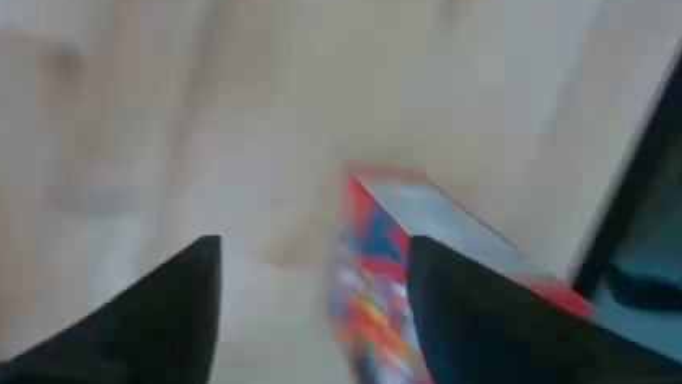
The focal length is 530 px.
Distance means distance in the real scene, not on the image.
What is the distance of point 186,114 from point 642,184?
9.50 inches

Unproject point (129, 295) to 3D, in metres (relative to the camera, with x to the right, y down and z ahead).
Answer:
(-0.030, 0.015, 0.073)

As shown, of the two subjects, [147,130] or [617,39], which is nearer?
[147,130]

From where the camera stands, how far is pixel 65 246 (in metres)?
0.235

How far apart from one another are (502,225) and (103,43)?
21.5cm

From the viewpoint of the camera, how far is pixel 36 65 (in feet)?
0.686

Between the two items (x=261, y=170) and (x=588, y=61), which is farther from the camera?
(x=588, y=61)

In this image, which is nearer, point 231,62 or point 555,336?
point 555,336

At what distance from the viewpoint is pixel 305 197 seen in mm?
257

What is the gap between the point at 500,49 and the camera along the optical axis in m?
0.259

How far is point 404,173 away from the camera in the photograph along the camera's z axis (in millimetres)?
266

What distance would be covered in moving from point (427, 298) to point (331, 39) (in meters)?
0.166

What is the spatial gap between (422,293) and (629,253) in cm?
25.6

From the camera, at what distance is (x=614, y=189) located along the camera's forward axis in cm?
29.8

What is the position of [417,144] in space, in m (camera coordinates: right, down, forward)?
(0.036, -0.024, 0.263)

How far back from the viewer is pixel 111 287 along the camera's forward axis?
0.246 metres

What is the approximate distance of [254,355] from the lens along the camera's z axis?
27.6cm
